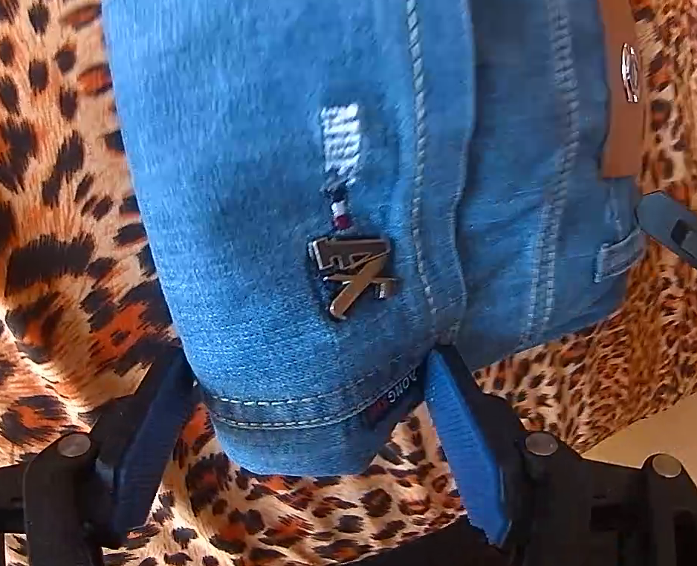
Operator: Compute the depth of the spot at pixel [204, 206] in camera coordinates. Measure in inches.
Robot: Around 3.3 in
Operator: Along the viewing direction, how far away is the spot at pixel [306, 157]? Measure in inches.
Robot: Around 3.4 in
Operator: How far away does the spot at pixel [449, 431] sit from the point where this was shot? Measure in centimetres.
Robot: Around 9.8 cm
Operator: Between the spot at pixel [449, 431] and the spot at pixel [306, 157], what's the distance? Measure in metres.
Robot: Around 0.067 m
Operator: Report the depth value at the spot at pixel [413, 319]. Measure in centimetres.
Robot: Around 11.1 cm
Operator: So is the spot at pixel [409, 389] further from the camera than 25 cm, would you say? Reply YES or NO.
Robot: NO
